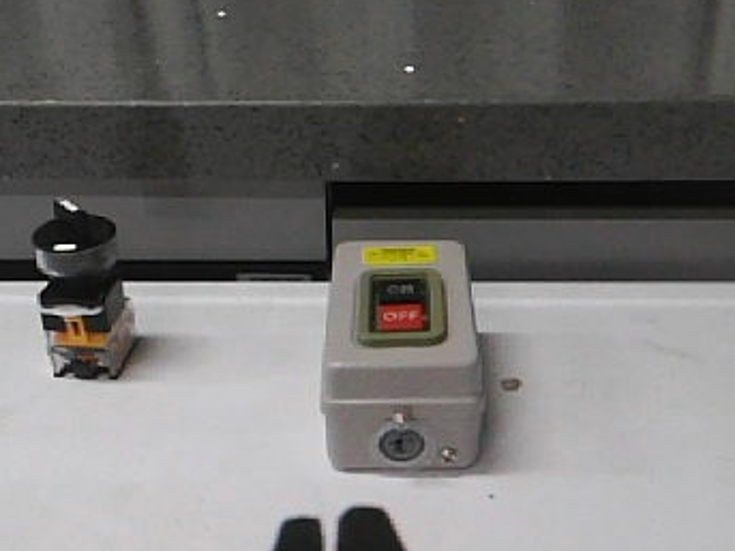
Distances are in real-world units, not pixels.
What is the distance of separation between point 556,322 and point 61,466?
0.227 m

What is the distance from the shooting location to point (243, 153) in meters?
0.487

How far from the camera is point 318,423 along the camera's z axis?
42.2 centimetres

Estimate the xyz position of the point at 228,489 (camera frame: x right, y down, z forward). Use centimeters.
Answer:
(-5.2, 7.9, 38.7)

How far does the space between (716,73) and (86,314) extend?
0.301 m

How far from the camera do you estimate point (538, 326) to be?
0.484 meters

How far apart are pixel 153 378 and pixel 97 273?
5.3 centimetres

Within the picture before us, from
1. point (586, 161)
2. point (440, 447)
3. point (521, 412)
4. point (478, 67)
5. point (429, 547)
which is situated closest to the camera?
point (429, 547)

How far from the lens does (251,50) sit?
1.827 ft

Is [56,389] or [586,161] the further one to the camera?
[586,161]

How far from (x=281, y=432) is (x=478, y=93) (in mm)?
179

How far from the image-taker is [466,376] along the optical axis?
1.213ft

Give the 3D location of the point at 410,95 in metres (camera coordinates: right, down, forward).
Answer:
(0.019, -0.081, 0.481)

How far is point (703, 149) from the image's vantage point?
1.545 feet

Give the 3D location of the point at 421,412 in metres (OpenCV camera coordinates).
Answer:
(0.019, 0.049, 0.376)

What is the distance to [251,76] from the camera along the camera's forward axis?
514 millimetres

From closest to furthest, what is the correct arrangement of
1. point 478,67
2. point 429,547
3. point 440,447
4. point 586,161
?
point 429,547 → point 440,447 → point 586,161 → point 478,67

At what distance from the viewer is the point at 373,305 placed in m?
0.401

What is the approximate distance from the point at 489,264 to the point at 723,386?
5.22 inches

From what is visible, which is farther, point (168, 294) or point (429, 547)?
point (168, 294)

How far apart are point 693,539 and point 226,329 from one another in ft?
0.748

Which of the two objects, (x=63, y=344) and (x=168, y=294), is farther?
(x=168, y=294)

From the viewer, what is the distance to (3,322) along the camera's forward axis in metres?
0.496
